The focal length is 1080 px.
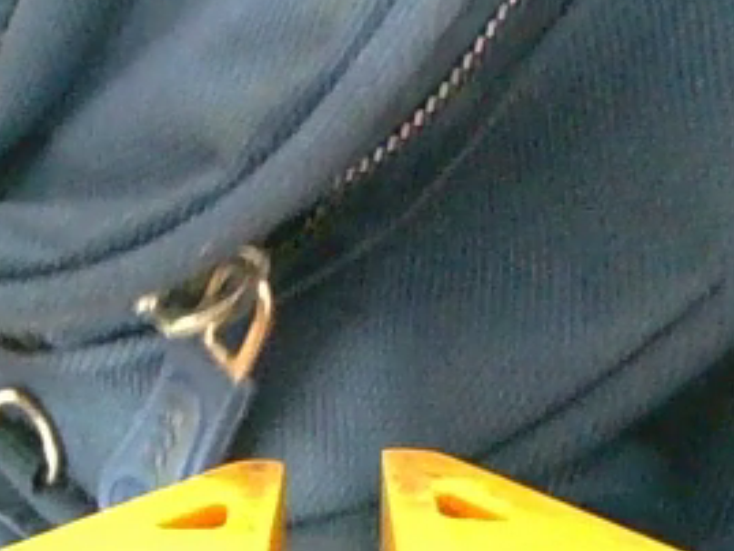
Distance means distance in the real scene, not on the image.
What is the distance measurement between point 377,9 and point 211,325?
35 millimetres

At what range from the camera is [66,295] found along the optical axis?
3.86 inches

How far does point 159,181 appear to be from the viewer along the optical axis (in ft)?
0.313

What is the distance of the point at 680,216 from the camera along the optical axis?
86 mm

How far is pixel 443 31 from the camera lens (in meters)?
0.079

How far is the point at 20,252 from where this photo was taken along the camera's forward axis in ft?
0.332

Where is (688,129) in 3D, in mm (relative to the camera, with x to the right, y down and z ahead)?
(25, -12, 85)

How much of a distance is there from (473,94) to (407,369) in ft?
0.087

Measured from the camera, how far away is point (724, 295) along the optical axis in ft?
0.281

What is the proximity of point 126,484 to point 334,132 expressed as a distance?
51 mm

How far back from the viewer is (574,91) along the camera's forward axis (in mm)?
87

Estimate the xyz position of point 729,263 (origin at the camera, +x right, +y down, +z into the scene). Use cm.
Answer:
(2.8, -0.1, 8.5)

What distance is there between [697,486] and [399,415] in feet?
0.087

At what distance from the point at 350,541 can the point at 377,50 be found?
1.90 inches

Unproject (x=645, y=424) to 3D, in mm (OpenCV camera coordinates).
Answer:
(24, 13, 96)

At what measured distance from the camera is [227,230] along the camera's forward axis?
8.9 centimetres

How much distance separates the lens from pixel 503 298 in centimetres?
9.4
